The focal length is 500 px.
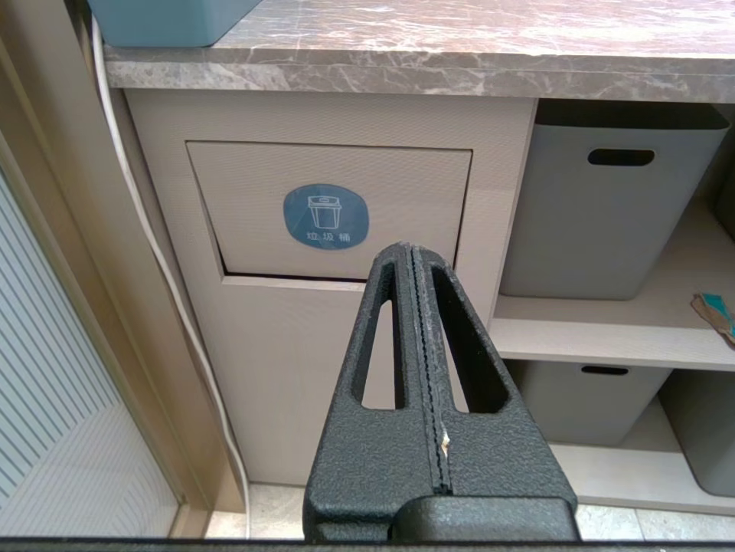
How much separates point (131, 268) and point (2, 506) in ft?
0.89

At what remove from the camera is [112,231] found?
1.823 feet

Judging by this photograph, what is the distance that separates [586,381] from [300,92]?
731mm

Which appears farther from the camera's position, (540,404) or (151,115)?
(540,404)

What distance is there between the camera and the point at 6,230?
0.45 meters

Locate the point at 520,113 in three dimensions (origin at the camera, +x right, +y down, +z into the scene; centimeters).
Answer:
(14.7, -15.6, 48.1)

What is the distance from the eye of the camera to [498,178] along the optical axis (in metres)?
0.53

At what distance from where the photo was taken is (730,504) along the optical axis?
0.96 m

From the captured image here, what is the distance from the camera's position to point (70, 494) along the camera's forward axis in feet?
1.92

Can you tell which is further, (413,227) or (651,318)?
(651,318)

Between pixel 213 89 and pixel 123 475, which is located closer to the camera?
pixel 213 89

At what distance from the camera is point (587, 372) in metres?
0.89

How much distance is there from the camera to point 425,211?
57.7cm

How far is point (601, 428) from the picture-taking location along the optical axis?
1005 mm

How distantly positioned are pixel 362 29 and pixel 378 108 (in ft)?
0.23

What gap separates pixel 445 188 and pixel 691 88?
23.8 centimetres

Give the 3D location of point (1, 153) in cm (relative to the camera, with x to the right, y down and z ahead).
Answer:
(-32.1, -10.7, 43.2)

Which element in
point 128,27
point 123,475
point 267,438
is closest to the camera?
point 128,27

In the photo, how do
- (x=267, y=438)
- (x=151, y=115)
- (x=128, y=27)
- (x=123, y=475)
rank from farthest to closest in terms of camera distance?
(x=267, y=438) → (x=123, y=475) → (x=151, y=115) → (x=128, y=27)

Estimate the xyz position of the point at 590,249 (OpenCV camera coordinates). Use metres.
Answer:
(0.326, -0.039, 0.729)

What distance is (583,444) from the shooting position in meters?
1.06

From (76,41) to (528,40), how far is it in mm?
386

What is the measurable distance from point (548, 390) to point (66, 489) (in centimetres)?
78.7
